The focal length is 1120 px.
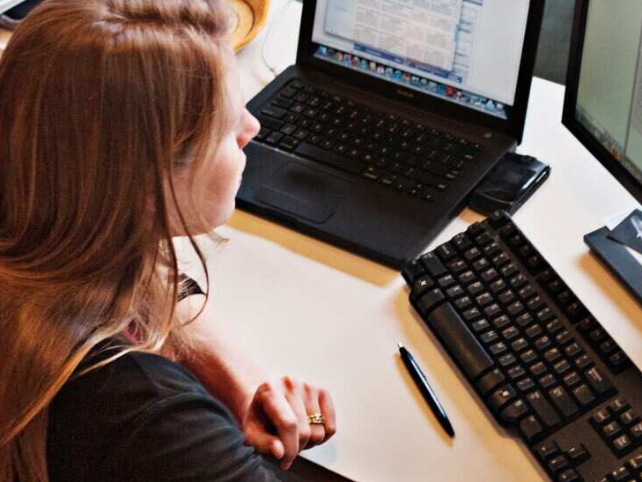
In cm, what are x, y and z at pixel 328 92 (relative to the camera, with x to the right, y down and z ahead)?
(1, -21, 155)

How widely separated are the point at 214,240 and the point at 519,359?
40cm

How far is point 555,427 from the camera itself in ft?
3.76

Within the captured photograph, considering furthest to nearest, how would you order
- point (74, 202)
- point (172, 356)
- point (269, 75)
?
1. point (269, 75)
2. point (172, 356)
3. point (74, 202)

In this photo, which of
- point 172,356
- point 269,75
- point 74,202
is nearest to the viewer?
point 74,202

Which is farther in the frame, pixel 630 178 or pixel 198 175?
pixel 630 178

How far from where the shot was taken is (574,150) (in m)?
1.50

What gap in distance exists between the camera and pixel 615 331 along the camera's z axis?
1.26 m

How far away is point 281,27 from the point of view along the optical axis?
67.8 inches

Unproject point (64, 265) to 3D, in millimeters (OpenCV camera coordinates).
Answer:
(-225, 22, 1000)

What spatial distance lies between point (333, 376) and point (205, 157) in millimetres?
342

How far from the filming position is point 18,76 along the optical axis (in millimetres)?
976

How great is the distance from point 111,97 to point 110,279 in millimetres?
173

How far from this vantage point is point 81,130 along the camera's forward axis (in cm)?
95

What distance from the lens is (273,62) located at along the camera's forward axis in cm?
166

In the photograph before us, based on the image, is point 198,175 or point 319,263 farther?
point 319,263

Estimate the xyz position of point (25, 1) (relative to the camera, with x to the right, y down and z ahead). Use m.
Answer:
(-0.44, -0.36, 1.70)

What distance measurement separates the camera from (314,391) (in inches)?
46.9

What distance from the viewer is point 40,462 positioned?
98cm

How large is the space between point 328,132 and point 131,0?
53 cm

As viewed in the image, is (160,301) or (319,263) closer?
(160,301)

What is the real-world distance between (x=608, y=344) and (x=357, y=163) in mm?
430

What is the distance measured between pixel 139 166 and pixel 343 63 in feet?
2.06
